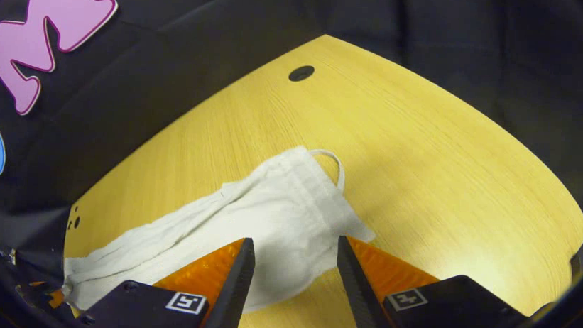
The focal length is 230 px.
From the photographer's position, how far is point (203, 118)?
44.5cm

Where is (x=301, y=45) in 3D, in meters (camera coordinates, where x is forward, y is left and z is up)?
(0.492, -0.025, 0.332)

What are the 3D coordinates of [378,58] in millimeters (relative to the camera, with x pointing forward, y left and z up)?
(365, -166, 222)

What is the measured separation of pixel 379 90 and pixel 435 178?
181 mm

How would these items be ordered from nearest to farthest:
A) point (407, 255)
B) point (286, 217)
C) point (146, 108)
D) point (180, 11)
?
1. point (407, 255)
2. point (286, 217)
3. point (180, 11)
4. point (146, 108)

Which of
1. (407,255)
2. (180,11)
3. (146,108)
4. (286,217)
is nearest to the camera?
(407,255)

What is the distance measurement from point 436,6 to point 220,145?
55.6 centimetres

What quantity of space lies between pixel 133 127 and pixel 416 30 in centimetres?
73.5

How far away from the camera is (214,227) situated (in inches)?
9.72

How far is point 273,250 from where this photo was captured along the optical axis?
0.674ft

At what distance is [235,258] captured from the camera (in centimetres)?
12.2

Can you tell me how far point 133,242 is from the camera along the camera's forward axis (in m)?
0.275

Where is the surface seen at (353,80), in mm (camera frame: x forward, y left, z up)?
(347, -104, 156)

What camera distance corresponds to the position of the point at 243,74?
48.9 centimetres

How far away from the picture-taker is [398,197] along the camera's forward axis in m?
0.202

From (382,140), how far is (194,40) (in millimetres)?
399

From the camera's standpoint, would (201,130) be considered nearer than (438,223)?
No

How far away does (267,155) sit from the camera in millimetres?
304

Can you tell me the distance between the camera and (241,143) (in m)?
0.342

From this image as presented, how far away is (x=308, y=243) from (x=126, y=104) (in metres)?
0.478

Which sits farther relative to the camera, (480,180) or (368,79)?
(368,79)

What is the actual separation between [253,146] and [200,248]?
0.176 meters

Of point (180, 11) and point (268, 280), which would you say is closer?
point (268, 280)
